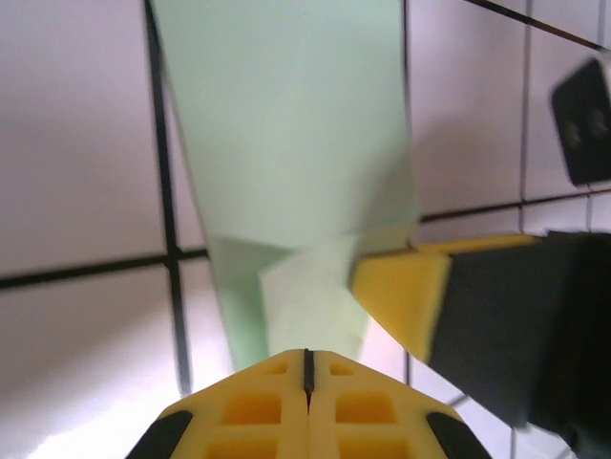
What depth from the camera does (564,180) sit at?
0.249 metres

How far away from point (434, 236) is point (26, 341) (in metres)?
0.156

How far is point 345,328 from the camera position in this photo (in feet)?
0.489

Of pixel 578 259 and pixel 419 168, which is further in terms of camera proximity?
pixel 419 168

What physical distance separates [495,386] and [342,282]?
0.199 feet

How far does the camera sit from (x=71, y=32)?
3.54 inches

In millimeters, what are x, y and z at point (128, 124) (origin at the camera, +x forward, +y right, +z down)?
(99, -46, -28)

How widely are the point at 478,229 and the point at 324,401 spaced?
15.9cm

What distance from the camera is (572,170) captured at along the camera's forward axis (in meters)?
0.148

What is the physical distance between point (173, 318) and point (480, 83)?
0.177 metres

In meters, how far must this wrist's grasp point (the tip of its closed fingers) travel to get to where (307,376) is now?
0.018

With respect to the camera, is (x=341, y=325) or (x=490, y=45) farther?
(x=490, y=45)

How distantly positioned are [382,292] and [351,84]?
0.077 metres

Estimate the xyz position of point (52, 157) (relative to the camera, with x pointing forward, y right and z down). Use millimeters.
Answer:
(90, -61, -18)

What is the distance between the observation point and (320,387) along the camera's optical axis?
0.072 m

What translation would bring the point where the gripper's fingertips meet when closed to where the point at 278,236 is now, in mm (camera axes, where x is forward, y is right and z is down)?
(34, -10, -33)

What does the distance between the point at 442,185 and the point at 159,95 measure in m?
0.128

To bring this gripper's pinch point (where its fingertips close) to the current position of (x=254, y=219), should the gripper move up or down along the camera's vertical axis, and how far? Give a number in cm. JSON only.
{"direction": "up", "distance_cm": 3.8}

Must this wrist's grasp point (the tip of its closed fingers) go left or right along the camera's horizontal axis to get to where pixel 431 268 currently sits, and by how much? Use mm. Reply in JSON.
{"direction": "right", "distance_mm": 38}

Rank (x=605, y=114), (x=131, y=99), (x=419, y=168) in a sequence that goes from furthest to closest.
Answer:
(x=419, y=168) → (x=605, y=114) → (x=131, y=99)

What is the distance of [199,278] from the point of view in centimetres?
11.4

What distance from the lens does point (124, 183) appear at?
100mm

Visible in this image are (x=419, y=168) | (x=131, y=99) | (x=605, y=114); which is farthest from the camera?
(x=419, y=168)

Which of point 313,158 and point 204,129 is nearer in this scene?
point 204,129

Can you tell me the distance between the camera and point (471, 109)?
0.183m

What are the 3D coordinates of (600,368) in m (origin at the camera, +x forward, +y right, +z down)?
(0.110, 0.088, 0.040)

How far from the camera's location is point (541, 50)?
21.6 centimetres
